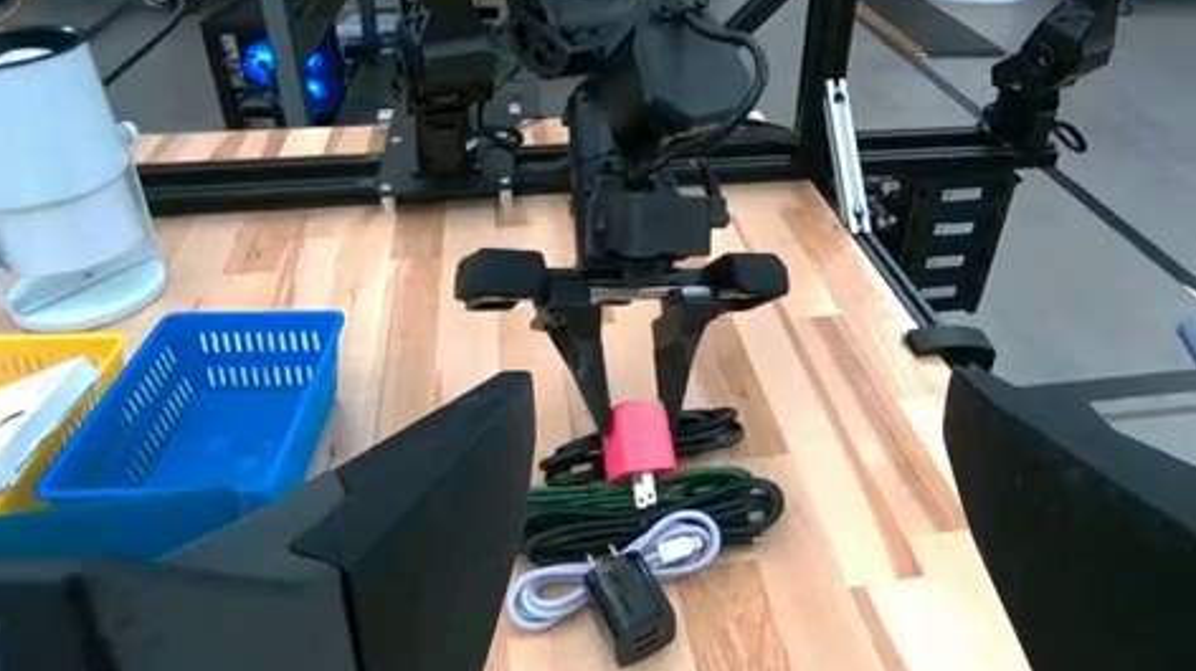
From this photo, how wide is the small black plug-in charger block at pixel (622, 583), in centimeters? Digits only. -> 3.2
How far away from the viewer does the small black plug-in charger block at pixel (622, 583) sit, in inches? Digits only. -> 15.6
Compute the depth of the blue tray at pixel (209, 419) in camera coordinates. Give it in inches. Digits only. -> 20.3
